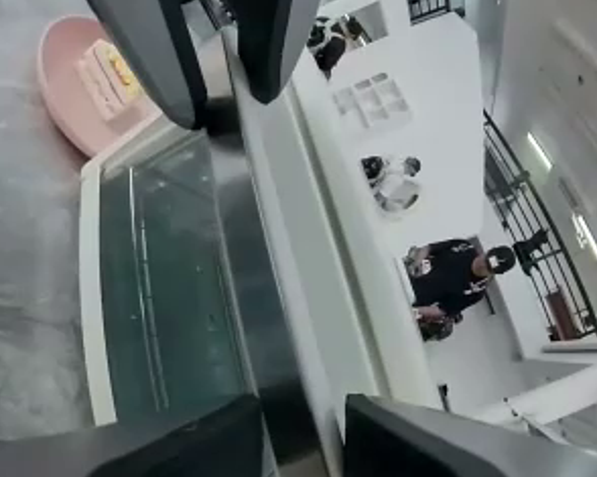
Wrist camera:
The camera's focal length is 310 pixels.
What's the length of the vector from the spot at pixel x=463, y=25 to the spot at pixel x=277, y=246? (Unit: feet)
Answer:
18.6 ft.
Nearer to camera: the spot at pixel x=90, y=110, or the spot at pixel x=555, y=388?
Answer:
The spot at pixel x=90, y=110.
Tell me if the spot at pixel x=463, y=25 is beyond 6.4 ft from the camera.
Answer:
Yep.
